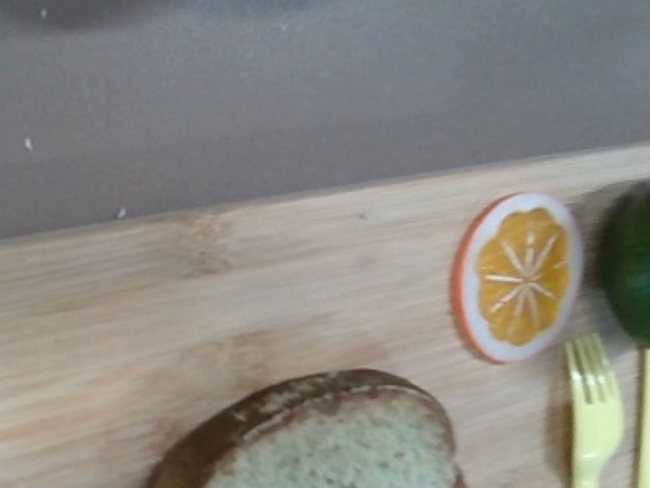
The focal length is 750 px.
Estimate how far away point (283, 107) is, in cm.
22.3
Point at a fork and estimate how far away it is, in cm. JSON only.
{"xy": [592, 378], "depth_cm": 27.4}
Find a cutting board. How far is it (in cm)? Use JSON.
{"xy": [12, 382], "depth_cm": 19.1}
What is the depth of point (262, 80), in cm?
21.9
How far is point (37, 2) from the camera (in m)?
0.188
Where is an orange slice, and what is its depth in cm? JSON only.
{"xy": [519, 260], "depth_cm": 25.2}
